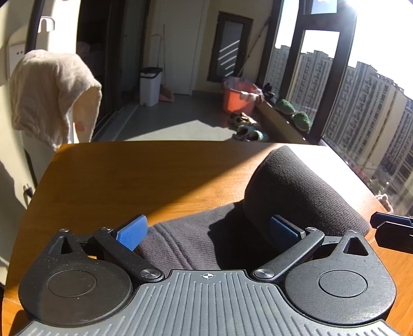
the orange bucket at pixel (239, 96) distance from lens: 184.9 centimeters
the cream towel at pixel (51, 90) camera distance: 22.8 centimeters
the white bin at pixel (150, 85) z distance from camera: 174.2 centimeters
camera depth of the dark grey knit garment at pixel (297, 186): 15.6 centimeters
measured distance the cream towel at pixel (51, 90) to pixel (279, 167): 36.3 centimeters
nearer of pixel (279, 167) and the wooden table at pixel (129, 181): pixel (279, 167)
